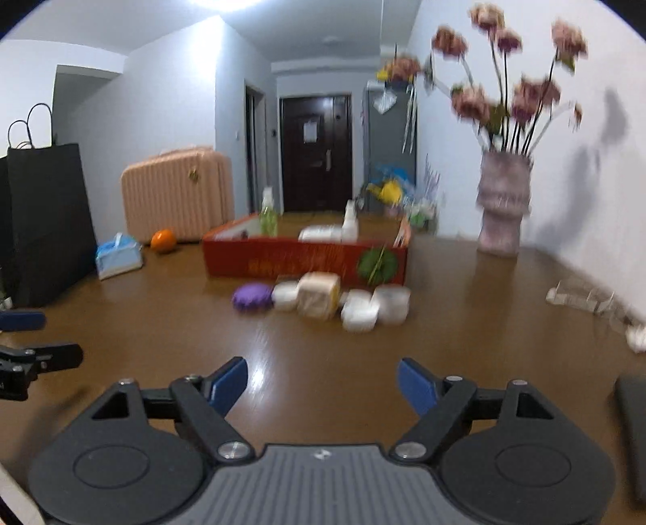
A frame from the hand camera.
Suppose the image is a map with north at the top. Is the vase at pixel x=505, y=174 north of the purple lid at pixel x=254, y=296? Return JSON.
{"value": "yes"}
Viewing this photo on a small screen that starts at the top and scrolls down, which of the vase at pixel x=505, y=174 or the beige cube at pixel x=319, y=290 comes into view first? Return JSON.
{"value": "the vase"}
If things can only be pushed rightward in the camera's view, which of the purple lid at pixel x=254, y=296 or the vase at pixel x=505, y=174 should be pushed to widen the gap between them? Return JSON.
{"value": "the vase"}
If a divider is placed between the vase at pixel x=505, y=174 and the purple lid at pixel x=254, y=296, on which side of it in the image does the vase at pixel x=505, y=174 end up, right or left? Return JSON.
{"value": "right"}
